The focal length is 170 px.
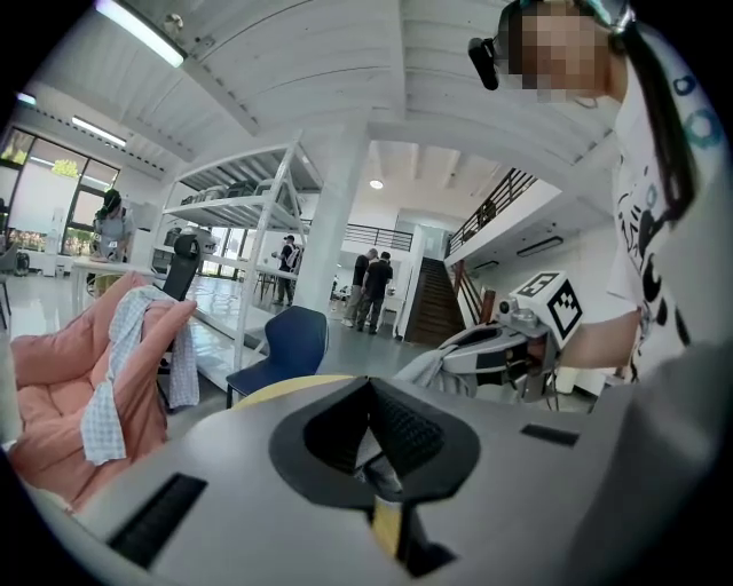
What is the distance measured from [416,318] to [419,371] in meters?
3.11

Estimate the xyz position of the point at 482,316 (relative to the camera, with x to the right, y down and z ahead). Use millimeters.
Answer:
(2240, 488, 2910)

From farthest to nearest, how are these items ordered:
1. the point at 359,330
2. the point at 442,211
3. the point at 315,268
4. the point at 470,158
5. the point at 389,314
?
the point at 442,211, the point at 470,158, the point at 389,314, the point at 359,330, the point at 315,268

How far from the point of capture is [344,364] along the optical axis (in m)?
1.68

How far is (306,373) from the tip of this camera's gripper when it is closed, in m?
1.08

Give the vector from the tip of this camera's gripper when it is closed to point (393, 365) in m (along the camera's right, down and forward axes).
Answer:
(0.319, 0.822, 1.799)

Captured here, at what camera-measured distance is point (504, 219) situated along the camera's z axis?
250.9 centimetres

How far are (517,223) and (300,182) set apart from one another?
124.11 inches

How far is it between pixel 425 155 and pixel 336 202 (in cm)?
613.3

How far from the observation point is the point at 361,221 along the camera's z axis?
7.31 metres

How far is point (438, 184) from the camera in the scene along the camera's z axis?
6616 mm

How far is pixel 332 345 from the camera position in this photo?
7.153 feet

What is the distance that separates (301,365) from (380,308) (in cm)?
239.6

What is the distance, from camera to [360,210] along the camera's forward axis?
728.4 cm

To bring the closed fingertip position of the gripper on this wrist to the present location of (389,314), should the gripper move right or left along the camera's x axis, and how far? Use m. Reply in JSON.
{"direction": "right", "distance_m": 0.551}

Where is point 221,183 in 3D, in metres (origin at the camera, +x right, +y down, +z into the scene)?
(-1.591, -1.192, 1.391)

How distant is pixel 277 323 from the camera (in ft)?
3.47

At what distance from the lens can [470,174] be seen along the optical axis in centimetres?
521.5

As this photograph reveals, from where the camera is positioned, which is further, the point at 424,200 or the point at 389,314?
the point at 424,200

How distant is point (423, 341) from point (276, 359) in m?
2.92

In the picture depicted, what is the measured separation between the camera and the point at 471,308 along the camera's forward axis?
3.60 m

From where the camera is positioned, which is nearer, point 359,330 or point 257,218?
point 257,218

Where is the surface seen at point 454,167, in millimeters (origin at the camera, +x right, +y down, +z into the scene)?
(3192, -4456, 5028)

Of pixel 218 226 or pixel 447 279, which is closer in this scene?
pixel 218 226

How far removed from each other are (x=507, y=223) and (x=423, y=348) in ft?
8.81

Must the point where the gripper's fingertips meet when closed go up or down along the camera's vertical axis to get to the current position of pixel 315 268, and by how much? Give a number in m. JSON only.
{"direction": "up", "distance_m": 0.229}

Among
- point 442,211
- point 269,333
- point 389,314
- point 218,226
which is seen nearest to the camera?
point 269,333
